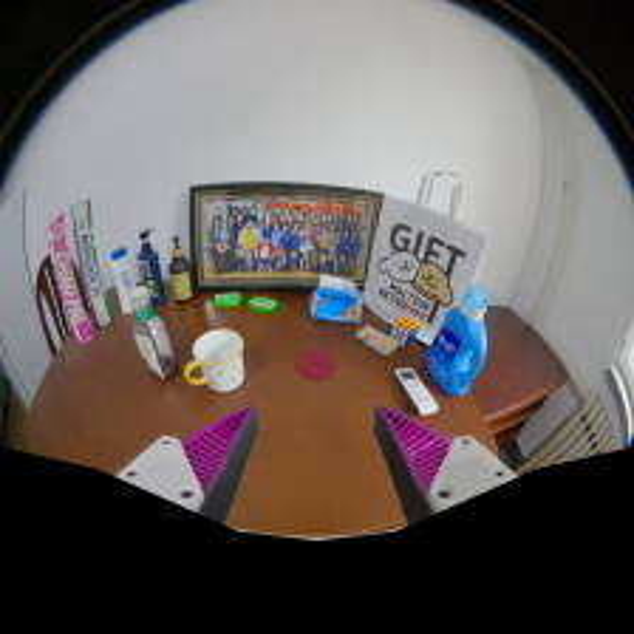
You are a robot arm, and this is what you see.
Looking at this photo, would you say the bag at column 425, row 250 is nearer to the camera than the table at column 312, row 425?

no

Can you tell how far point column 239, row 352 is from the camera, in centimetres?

42.4 centimetres

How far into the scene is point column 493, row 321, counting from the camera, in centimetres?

104.2 centimetres

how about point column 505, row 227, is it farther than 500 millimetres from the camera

yes

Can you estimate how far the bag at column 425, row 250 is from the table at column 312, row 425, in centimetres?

47.5 centimetres

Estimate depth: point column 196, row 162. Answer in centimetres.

59.2 centimetres

